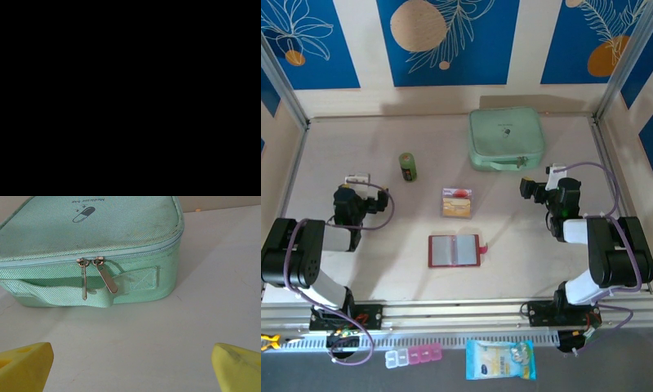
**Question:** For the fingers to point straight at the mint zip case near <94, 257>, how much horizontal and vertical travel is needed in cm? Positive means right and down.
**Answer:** -3.7, -3.4

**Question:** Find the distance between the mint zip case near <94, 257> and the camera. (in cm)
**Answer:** 15.7

